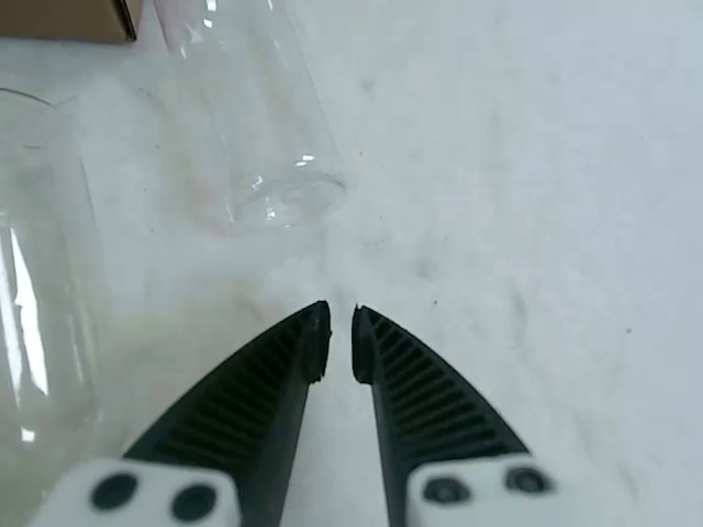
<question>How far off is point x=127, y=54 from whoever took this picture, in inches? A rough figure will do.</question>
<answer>7 in.</answer>
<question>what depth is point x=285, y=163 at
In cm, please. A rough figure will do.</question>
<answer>Approximately 18 cm.</answer>
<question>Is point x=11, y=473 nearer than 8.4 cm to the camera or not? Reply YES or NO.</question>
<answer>NO</answer>
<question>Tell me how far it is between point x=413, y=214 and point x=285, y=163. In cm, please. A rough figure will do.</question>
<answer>They're about 5 cm apart.</answer>
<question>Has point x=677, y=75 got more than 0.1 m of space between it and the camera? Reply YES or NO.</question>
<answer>YES</answer>
